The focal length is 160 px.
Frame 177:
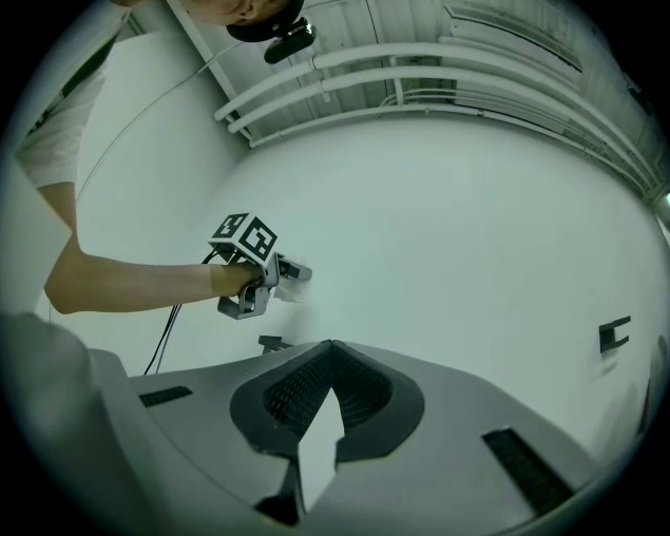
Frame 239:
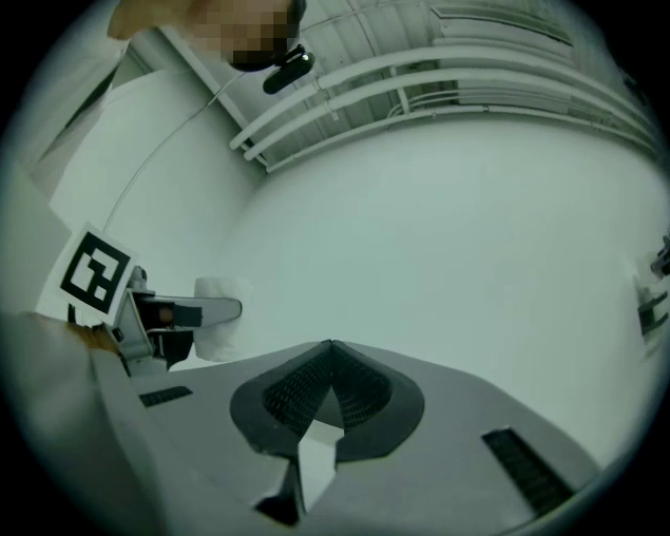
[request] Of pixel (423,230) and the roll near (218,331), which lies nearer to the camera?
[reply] It looks like the roll near (218,331) is nearer.
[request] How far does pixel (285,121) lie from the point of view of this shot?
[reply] The depth is 101.2 centimetres.
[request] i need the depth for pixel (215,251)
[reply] The camera is 103.6 centimetres from pixel (215,251).
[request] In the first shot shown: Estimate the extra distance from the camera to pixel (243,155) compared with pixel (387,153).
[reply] by 54.5 centimetres
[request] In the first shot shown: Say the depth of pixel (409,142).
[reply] 67.1 centimetres, roughly.
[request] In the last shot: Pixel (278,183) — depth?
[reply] Depth: 116.9 centimetres.
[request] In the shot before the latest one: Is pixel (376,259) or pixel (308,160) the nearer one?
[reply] Pixel (376,259) is nearer the lens.
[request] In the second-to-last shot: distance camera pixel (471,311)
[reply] Depth: 31.3 centimetres.
